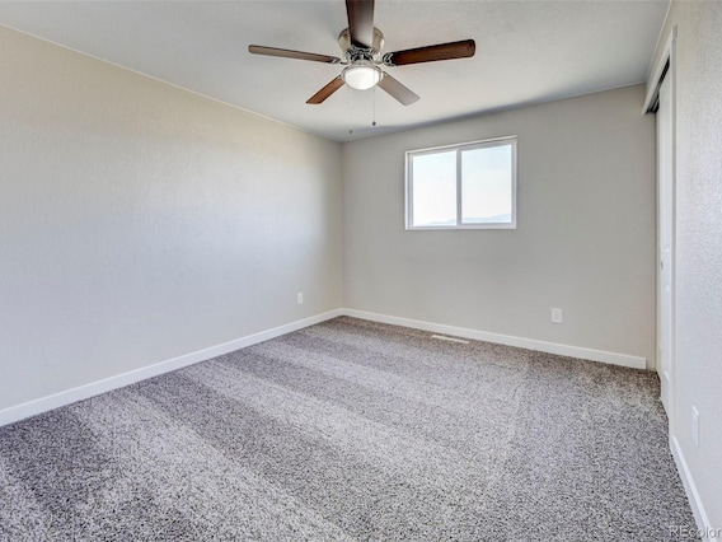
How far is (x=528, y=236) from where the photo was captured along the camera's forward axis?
3.43 meters

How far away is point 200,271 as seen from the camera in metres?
3.09

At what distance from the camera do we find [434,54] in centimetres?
181

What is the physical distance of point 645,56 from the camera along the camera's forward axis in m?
2.45

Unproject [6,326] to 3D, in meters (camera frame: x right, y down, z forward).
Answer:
(-2.16, 0.34, 1.99)

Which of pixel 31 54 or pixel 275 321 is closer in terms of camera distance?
pixel 31 54

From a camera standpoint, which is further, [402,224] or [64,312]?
[402,224]

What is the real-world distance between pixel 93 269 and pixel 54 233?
0.32m

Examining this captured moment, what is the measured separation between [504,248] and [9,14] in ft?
13.2

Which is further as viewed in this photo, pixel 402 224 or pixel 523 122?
pixel 402 224

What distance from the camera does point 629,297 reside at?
300 cm

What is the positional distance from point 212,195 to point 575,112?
3336mm

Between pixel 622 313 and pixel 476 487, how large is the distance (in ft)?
7.62

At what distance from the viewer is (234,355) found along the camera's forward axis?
3233 mm

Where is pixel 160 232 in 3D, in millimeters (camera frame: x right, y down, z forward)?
(-1659, -320, 2765)

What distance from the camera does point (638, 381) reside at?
2709 mm

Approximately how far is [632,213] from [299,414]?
120 inches

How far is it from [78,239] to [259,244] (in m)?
1.61

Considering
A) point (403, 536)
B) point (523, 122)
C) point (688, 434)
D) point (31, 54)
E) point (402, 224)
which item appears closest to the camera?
point (403, 536)

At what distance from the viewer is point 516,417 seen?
7.17 ft

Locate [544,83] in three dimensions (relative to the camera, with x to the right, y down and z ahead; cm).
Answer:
(147, -151, 285)

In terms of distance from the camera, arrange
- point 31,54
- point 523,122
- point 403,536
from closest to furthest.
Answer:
point 403,536 → point 31,54 → point 523,122

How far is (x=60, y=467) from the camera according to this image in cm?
163
